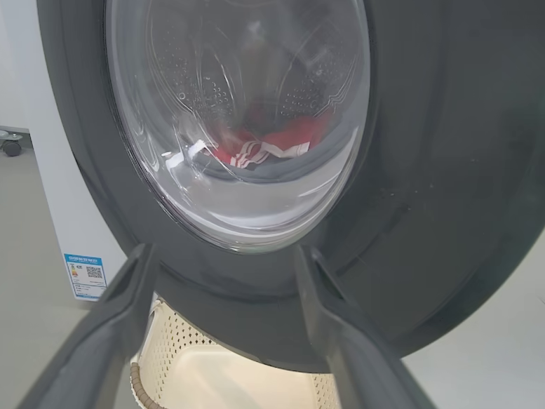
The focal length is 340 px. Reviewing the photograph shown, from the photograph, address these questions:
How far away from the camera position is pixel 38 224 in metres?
0.818

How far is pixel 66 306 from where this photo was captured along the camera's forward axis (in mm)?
617

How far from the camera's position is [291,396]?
54.5 centimetres

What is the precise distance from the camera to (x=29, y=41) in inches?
14.87

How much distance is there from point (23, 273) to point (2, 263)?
0.068 meters

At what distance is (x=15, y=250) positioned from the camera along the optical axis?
0.725 m

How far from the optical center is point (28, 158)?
1.107 m

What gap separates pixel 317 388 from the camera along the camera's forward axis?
1.783 ft

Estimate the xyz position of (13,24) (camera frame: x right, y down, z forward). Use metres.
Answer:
(-0.299, -0.211, 0.368)

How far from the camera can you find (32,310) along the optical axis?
0.598m

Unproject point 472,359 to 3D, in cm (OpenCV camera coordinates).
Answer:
(38.3, 29.9, 68.2)

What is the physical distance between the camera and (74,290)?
59.2 cm

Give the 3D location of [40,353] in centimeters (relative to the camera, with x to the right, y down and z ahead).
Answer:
(-39.4, 25.4, 52.7)

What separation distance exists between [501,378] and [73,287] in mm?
809
